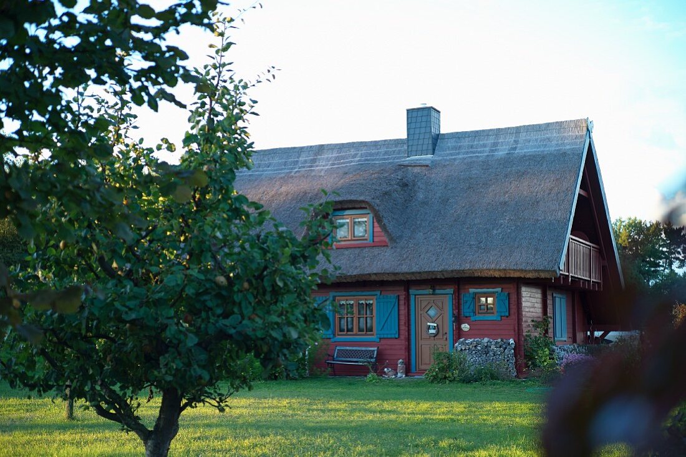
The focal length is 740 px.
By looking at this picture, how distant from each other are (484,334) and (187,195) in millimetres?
16342

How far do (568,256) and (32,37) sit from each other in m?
17.8

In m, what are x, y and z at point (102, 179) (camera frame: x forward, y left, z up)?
(4.38, 1.42, 0.29)

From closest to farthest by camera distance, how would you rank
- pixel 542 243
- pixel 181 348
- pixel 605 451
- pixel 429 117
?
pixel 605 451 → pixel 181 348 → pixel 542 243 → pixel 429 117

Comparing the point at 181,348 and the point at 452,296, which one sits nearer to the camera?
the point at 181,348

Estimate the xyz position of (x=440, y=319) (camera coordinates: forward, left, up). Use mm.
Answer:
(18375, -2427, -2256)

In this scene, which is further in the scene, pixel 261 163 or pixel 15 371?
pixel 261 163

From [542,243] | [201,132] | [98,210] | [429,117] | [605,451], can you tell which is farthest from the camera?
[429,117]

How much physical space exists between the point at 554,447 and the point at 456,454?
6.88 metres

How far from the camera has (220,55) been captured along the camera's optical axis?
197 inches

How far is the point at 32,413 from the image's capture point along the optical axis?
11.1m

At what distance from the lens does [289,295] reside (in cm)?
410

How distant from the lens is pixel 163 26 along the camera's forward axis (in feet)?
9.12

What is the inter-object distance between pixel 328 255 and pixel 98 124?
1.85 meters

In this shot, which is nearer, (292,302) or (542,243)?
(292,302)

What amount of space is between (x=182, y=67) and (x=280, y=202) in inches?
724

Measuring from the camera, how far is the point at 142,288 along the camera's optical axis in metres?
3.95

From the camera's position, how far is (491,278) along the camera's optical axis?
1791cm

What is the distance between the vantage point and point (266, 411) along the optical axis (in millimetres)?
11352

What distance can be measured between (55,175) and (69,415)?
8.89 m

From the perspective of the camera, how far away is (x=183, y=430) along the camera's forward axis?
9219 mm

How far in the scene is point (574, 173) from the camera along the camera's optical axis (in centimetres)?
1881

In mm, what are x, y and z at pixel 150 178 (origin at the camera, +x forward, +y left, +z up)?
(2602, 677, 175)
